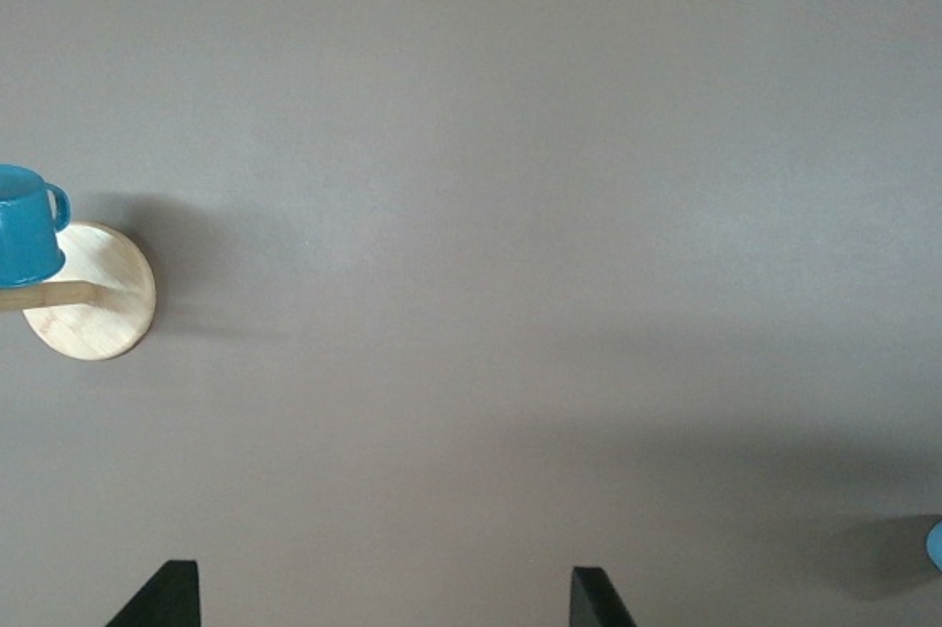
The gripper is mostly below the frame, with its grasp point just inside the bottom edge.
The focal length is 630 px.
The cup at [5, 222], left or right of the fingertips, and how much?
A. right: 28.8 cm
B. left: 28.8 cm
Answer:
B. left: 28.8 cm
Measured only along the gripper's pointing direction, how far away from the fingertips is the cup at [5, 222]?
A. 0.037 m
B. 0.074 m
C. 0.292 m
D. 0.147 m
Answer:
C. 0.292 m
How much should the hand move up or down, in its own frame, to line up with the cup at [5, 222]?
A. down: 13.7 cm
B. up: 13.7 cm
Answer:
B. up: 13.7 cm
